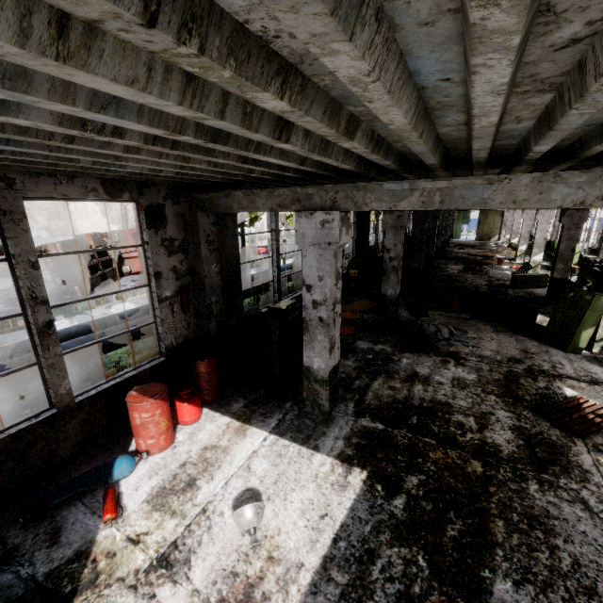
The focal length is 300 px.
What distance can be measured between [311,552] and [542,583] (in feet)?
8.32

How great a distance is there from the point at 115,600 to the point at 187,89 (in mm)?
4807

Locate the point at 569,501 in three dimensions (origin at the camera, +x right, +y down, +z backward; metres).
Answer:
(3.75, 2.80, -4.22)

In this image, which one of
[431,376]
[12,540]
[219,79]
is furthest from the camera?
[431,376]

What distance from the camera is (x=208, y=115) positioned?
73.0 inches

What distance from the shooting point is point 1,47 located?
107cm

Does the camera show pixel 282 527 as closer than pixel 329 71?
No

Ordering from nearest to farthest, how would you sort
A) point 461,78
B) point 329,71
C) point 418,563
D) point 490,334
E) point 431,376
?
point 329,71 < point 461,78 < point 418,563 < point 431,376 < point 490,334

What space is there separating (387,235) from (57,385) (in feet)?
31.3

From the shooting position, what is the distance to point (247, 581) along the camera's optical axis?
3350 millimetres

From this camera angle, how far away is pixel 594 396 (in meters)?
6.58

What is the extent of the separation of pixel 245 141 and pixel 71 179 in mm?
3293

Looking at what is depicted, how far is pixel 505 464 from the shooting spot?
4840mm

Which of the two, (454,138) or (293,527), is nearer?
(454,138)

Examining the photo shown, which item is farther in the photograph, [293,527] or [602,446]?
[602,446]

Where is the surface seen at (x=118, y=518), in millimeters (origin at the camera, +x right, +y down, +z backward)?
(-2415, 2862, -3973)

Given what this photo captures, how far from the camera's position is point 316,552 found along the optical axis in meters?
3.63

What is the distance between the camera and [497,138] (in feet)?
10.7

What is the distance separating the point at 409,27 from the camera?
4.18 ft

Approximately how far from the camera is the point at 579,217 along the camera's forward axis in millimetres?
12352

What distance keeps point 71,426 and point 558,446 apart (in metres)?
8.19

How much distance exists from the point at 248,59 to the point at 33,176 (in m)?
4.42

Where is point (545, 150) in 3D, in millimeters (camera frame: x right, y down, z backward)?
(2487, -1544, -3078)
